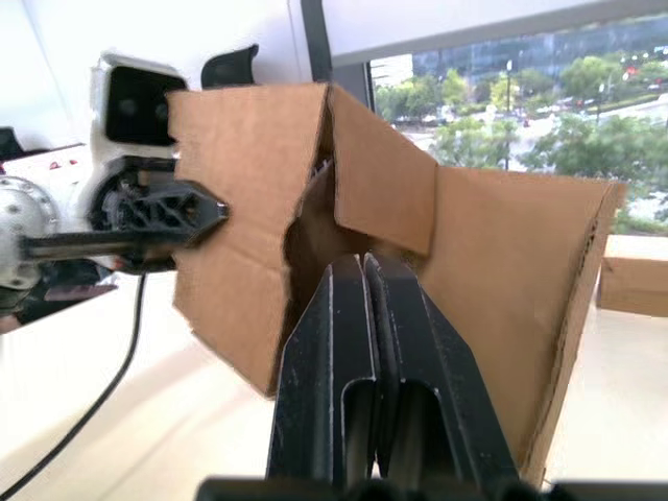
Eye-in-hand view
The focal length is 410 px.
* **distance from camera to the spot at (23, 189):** 24 centimeters
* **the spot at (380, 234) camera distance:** 14 centimeters
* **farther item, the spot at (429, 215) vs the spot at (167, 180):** The spot at (167, 180)
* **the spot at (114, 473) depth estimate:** 32 centimeters
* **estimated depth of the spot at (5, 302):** 25 centimeters
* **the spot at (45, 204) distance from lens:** 25 centimeters
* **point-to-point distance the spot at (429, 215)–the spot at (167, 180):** 14 centimeters
